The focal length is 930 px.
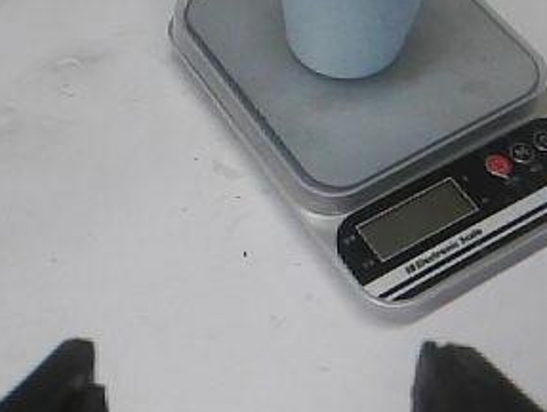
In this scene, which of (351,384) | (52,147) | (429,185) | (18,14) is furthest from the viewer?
(18,14)

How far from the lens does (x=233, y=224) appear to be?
0.440 metres

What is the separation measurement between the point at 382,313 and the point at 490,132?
0.103 m

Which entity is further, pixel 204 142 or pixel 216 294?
pixel 204 142

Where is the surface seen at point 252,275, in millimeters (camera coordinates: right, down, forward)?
(-10, 32, 425)

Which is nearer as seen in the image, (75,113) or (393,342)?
(393,342)

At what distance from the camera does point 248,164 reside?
1.506ft

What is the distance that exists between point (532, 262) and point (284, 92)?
13.9 cm

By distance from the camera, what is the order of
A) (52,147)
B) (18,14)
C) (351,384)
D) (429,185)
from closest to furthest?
(351,384)
(429,185)
(52,147)
(18,14)

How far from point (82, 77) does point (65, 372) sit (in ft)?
1.294

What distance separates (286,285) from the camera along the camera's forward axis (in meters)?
0.422

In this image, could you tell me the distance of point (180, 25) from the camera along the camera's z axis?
0.458m

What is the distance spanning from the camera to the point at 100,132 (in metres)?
0.467

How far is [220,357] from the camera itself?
0.403m

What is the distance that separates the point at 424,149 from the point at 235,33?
10.9cm

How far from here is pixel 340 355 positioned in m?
0.405

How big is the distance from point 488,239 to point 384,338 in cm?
6.5

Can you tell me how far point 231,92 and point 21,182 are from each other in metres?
0.110

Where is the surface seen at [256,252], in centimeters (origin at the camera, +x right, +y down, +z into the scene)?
(-0.8, 2.2, 43.1)

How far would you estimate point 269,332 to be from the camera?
0.409 metres

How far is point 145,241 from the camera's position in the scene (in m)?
0.433

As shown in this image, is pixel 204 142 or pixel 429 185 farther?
pixel 204 142

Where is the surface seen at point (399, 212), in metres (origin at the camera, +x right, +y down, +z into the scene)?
(0.057, 0.003, 0.419)
